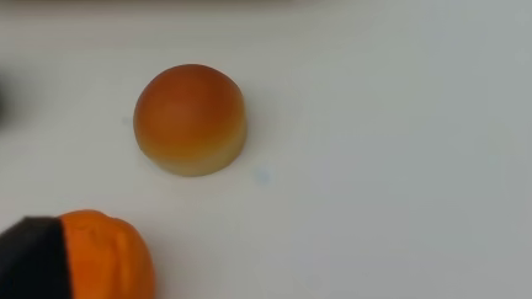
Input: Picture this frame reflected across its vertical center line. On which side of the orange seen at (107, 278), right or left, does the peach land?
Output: Left.
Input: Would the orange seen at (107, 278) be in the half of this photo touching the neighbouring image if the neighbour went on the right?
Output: No.
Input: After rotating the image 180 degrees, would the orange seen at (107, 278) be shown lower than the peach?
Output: No.
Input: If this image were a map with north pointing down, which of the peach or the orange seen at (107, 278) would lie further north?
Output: The orange.
